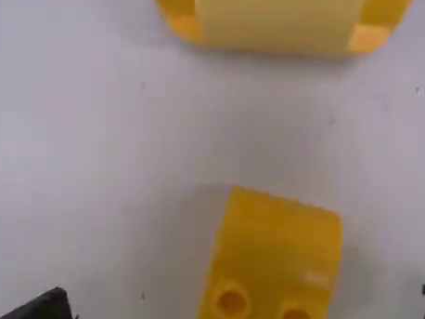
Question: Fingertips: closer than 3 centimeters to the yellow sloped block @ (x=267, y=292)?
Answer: Yep.

